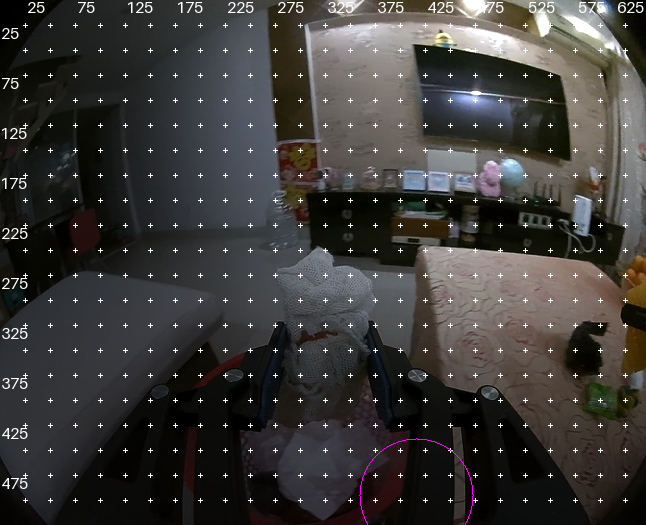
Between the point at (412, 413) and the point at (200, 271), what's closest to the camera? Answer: point at (412, 413)
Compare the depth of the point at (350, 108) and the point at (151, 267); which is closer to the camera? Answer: point at (350, 108)
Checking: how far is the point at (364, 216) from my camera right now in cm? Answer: 142
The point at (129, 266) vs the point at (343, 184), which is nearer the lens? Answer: point at (343, 184)
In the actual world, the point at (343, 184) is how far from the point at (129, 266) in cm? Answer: 215
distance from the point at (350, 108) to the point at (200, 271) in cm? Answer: 161
